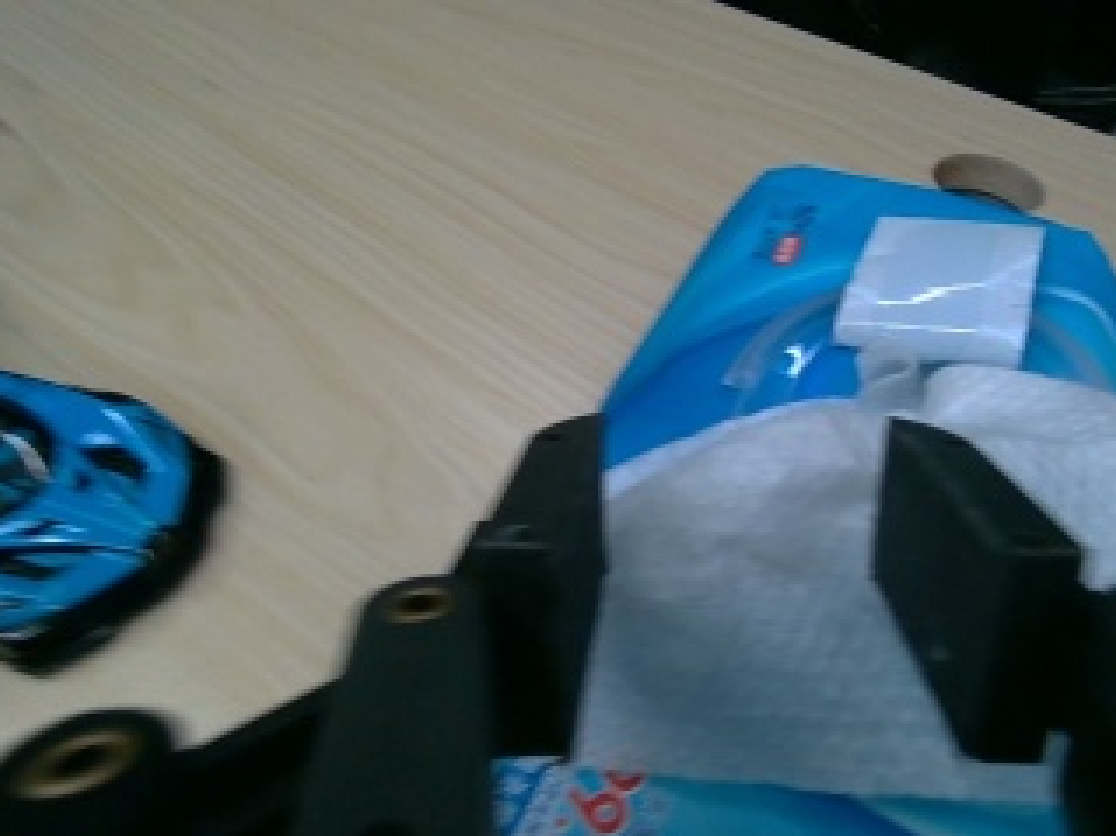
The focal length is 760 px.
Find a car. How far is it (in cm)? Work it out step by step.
Position in the image: (33, 508)
Edges: (19, 667), (79, 390)
Size in the image = √((79 - 19)² + (667 - 390)²) = 283 px
Actual size ≈ 7.0 cm
Distance from the camera = focal length · actual size / size in the image = 760 · 7.0 / 283 = 18.8 cm
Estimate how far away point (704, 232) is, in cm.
30.4
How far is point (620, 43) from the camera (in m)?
0.42
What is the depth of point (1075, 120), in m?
1.73
